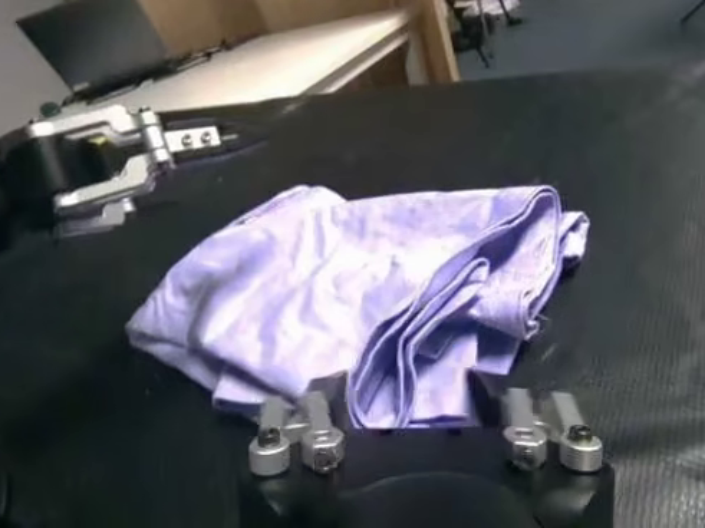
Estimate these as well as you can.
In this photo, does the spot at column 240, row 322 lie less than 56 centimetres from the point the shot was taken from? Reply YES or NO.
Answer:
YES
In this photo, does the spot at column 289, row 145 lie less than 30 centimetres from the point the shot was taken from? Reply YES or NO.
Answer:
NO
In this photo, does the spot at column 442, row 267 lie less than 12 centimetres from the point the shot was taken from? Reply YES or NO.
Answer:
NO
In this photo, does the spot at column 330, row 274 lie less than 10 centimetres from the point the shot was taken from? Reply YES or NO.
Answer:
NO
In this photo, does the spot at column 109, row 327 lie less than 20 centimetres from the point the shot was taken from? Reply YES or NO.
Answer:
NO
